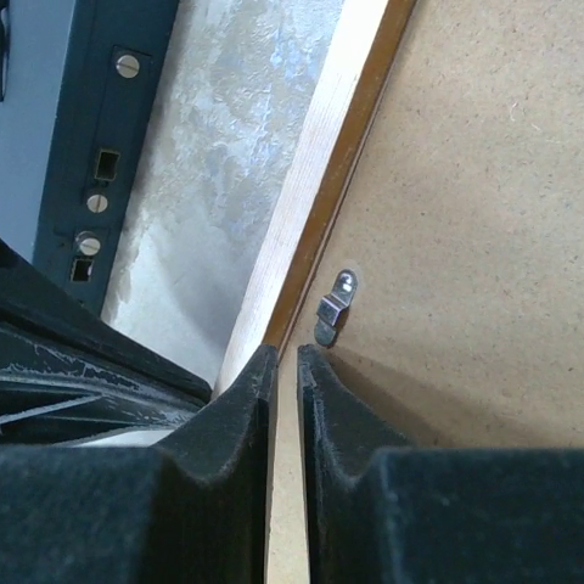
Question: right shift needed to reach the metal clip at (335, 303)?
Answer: yep

